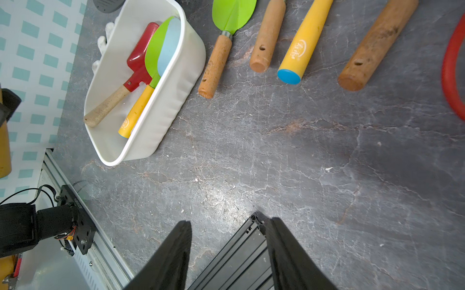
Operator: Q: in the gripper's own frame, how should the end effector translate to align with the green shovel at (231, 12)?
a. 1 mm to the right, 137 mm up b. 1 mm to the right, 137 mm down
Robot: a.
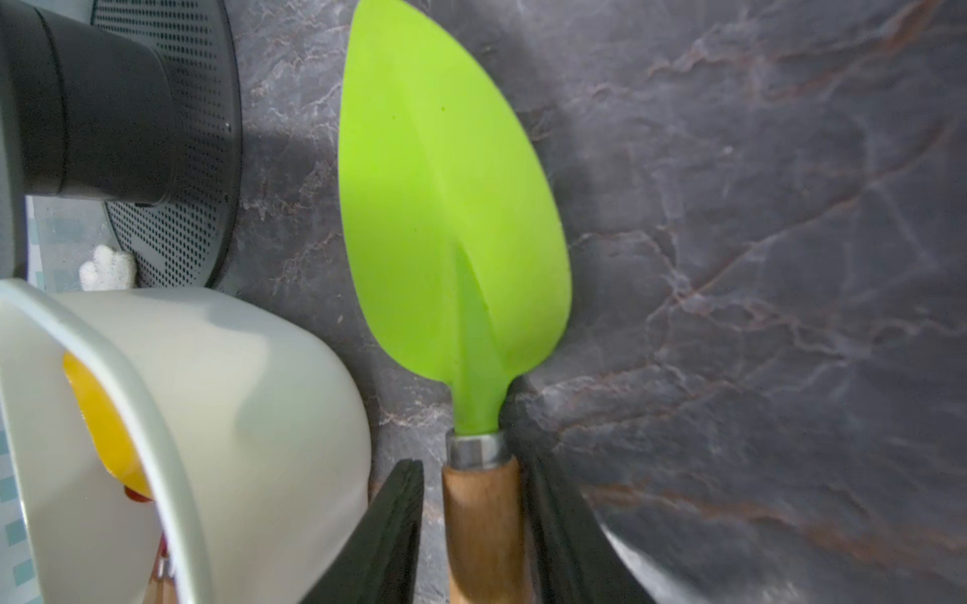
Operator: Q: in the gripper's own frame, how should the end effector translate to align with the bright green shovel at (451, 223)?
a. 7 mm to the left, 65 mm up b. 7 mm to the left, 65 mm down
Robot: a.
